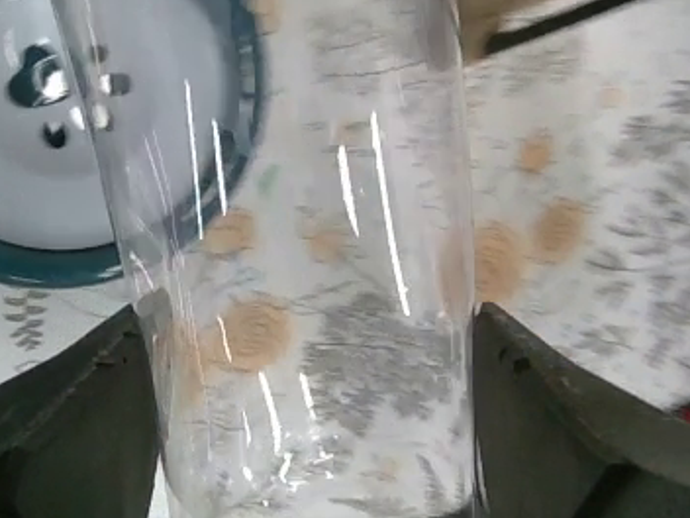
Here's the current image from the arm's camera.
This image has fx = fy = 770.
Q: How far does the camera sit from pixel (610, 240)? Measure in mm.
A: 357 mm
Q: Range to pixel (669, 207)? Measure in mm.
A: 372 mm
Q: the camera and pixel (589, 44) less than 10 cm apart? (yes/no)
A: no
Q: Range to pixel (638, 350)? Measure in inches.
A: 15.1 in
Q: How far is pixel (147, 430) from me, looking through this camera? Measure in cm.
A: 12.1 cm
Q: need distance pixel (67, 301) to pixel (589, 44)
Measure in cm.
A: 23.6 cm
